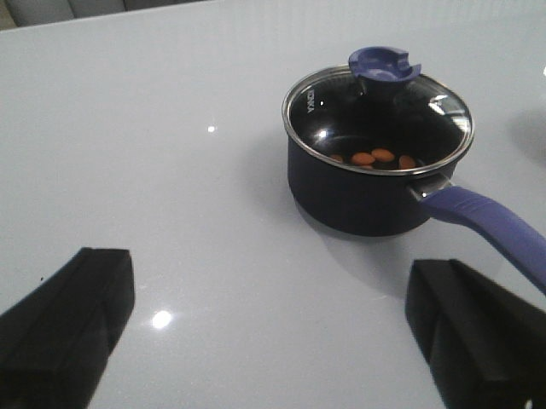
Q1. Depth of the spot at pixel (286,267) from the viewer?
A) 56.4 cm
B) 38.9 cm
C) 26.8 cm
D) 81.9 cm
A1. B

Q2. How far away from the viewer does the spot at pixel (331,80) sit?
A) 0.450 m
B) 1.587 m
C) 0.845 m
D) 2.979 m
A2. A

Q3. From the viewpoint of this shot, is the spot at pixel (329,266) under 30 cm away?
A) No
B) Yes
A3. A

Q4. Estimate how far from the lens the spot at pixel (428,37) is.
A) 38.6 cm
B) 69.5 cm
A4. B

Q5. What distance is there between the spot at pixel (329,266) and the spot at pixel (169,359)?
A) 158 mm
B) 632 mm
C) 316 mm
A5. A

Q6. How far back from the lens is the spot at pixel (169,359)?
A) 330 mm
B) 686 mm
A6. A

